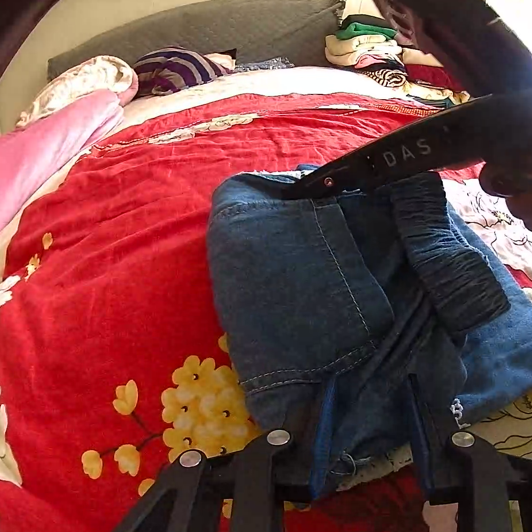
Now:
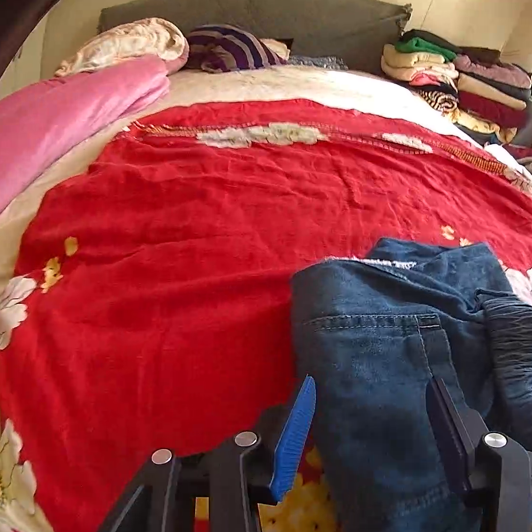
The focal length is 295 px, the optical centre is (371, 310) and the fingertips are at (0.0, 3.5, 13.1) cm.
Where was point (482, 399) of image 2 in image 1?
[386, 260]
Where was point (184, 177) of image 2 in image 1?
[135, 167]
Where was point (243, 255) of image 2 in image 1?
[181, 207]
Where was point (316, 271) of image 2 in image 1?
[223, 186]
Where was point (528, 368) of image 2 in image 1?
[438, 229]
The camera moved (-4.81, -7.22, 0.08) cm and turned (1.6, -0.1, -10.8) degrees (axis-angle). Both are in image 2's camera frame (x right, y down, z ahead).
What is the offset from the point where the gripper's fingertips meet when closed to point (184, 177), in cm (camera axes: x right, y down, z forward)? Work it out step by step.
Same point in image 1: (135, 167)
Lens distortion: too large to triangulate
Depth by eye ~ 22.7 cm
Right of the camera ~ -18.6 cm
Down from the camera ~ -13.2 cm
From the fingertips = (right, down, depth) - fingertips = (-18.6, -13.2, 22.7) - (0.0, 3.5, 13.1) = (-18.6, -16.7, 9.6) cm
Is that point where the fingertips would close? no
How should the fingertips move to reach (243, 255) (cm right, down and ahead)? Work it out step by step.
Same point in image 1: (181, 207)
Lens distortion: too large to triangulate
Depth by eye ~ 20.8 cm
Right of the camera ~ -9.8 cm
Down from the camera ~ -4.2 cm
From the fingertips = (right, down, depth) - fingertips = (-9.8, -4.2, 20.8) - (0.0, 3.5, 13.1) = (-9.8, -7.7, 7.7) cm
Is that point where the fingertips would close? no
